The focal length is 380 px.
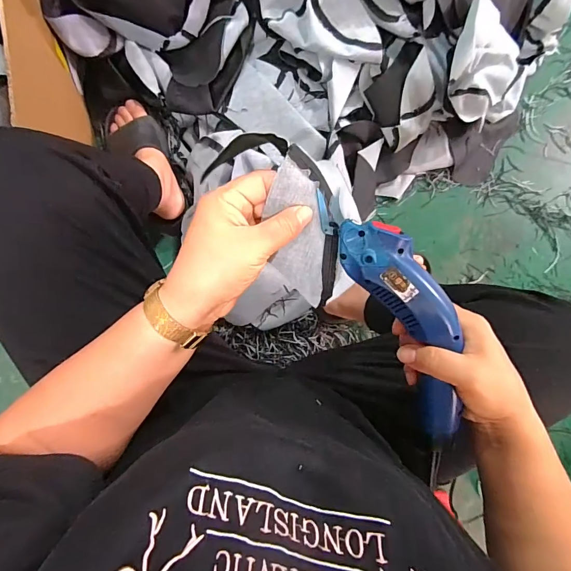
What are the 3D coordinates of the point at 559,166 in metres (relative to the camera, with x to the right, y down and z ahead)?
(0.617, -0.267, 0.845)

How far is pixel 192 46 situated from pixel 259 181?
0.556 m

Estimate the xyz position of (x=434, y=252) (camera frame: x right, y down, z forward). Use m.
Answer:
(0.324, -0.072, 0.816)

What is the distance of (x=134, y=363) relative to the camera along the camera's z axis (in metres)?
0.269

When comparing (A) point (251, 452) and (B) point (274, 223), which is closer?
(A) point (251, 452)

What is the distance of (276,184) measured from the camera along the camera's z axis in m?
0.276

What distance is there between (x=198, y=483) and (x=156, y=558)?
42 mm

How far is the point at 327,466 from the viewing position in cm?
25.6

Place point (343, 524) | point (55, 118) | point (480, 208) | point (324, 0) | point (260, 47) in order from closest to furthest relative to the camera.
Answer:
point (343, 524) → point (55, 118) → point (324, 0) → point (260, 47) → point (480, 208)

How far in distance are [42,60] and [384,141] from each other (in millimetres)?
591

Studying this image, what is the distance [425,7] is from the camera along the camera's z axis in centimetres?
65.0

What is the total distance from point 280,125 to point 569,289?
740mm

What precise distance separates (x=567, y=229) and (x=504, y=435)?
0.750 meters

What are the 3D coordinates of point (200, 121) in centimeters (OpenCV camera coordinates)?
(-16.1, -30.8, 70.5)

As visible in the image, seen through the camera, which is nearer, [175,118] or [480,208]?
[175,118]

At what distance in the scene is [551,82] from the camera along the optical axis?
2.756ft

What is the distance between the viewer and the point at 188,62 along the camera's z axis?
0.673 meters

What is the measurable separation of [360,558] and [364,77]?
74.0cm

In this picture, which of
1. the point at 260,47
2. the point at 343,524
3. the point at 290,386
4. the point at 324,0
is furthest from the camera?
the point at 260,47

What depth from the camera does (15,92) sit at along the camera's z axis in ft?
1.410

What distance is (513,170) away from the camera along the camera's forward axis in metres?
0.831

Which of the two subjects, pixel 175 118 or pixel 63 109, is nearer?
pixel 63 109

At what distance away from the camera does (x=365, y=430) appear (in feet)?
1.218
